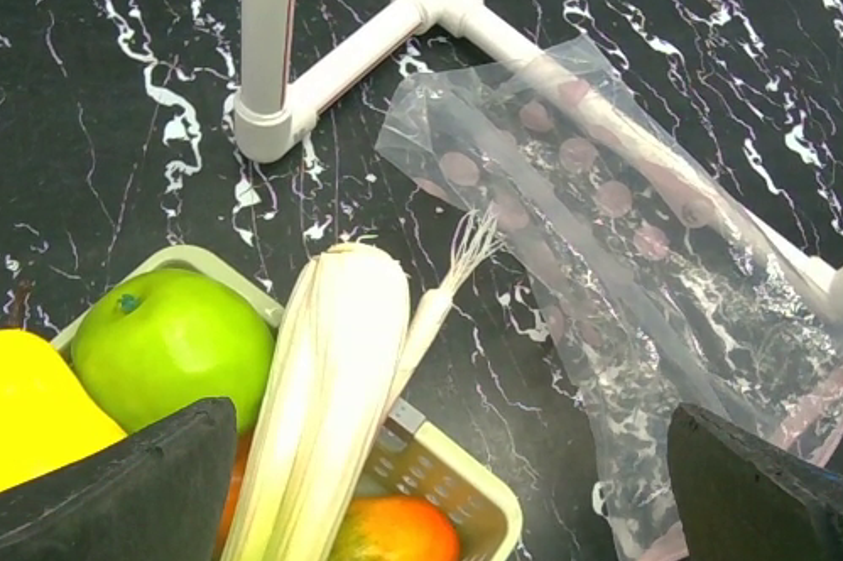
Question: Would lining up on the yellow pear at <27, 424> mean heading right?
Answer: no

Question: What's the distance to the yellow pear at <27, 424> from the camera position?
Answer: Looks like 24.8 cm.

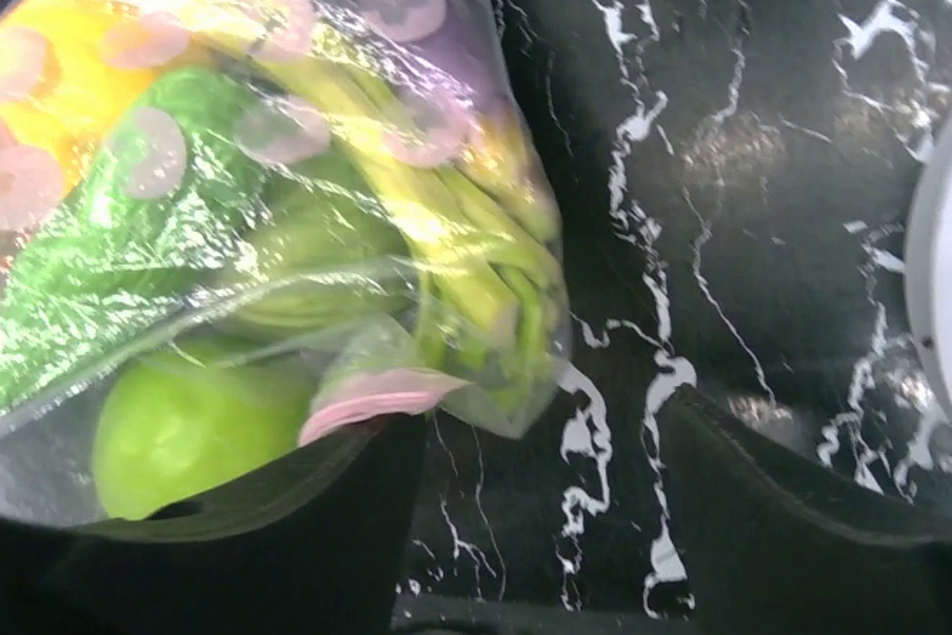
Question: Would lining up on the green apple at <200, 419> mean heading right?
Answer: no

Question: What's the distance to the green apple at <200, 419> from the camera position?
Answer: Looks like 17.9 cm.

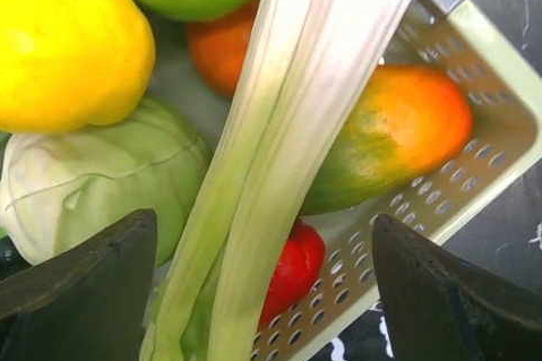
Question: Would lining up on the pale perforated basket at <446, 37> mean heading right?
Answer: yes

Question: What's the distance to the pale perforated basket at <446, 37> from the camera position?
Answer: Looks like 19.8 cm.

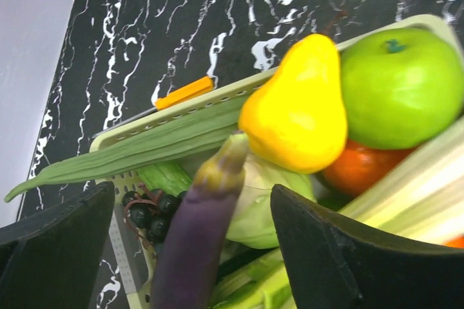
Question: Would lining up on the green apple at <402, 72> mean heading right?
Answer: yes

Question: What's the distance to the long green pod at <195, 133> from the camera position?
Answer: Looks like 23.3 cm.

